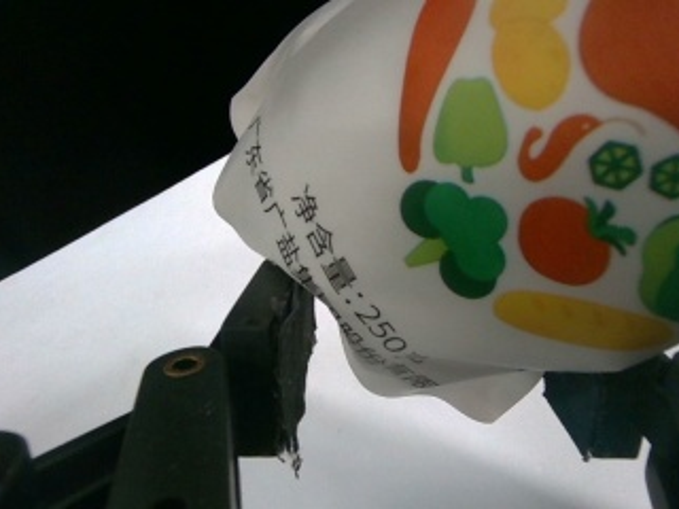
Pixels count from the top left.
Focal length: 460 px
### If you measured from the camera, how much farther would the spot at pixel (5,85) be than the spot at pixel (656,391)? Use centimeters. No need to be exact.
About 72 centimetres.

### If you measured from the camera, how much farther would the spot at pixel (573,457) be than the spot at pixel (671,158)? Use centimeters. No need to be exact.
About 10 centimetres.

### If you measured from the camera, how much farther would the spot at pixel (514,450) be than the spot at pixel (94,454)? Use centimeters. No need to be exact.
About 8 centimetres.

